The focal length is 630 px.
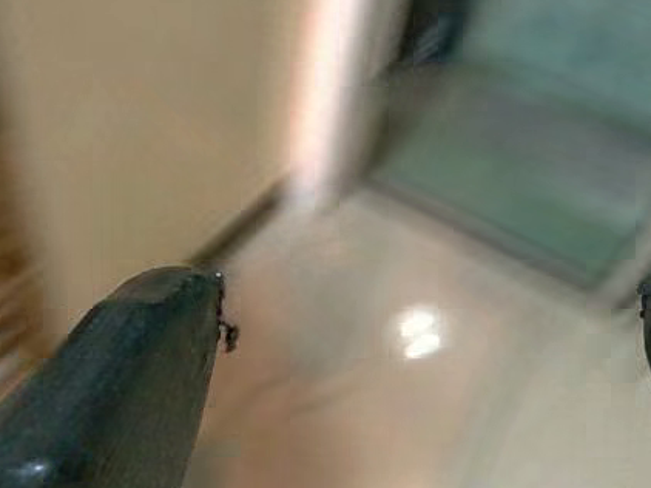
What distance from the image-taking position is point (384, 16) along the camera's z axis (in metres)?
1.011

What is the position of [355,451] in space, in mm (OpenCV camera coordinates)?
(43, 284, 860)

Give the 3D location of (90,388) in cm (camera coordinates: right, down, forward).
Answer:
(-2.4, 1.5, 6.6)

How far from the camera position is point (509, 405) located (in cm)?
92.6

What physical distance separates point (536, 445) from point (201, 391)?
0.891 m

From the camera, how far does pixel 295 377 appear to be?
921mm

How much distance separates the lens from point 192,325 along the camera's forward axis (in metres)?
0.085

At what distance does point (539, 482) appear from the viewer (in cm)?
84.3

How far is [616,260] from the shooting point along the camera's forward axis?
1.035 metres

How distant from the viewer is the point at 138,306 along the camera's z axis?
0.078 metres

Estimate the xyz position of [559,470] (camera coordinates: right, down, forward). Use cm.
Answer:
(33.0, 32.0, 85.6)

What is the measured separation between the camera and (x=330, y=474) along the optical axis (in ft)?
2.761

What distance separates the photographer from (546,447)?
0.879 metres

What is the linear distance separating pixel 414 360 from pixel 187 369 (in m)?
0.911
